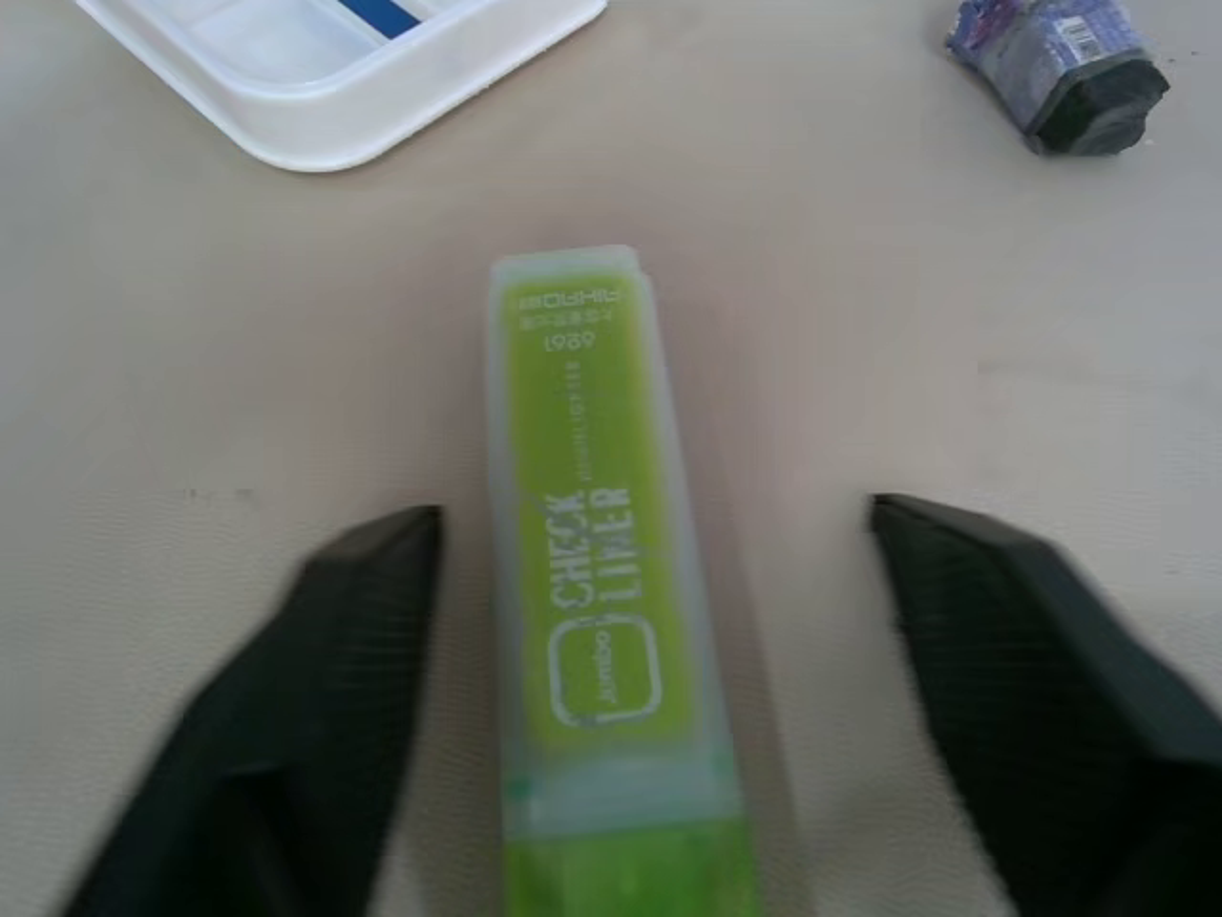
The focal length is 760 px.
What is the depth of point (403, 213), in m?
0.13
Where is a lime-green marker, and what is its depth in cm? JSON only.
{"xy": [625, 822], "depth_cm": 7.2}
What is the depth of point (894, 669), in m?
0.09
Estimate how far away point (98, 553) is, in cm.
10.2
